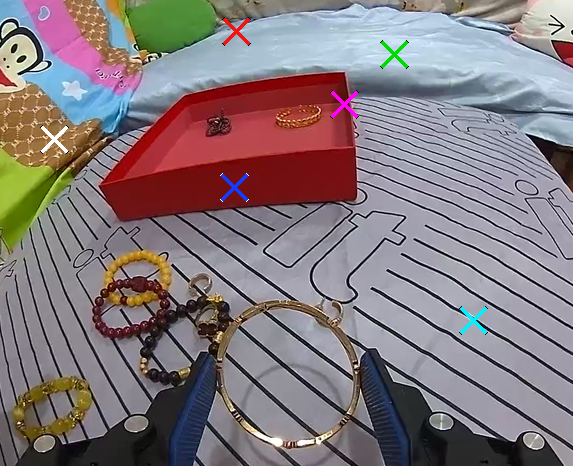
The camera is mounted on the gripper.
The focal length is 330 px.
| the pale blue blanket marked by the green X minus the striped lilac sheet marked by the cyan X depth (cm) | 37.1 |
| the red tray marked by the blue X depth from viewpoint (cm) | 27.3 |
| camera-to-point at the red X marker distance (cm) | 101.4 |
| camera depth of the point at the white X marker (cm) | 49.0 |
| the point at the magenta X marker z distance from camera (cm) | 42.9 |
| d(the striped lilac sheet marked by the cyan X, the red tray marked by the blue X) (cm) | 20.7 |
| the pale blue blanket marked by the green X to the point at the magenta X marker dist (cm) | 23.8 |
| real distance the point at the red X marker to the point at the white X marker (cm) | 79.2 |
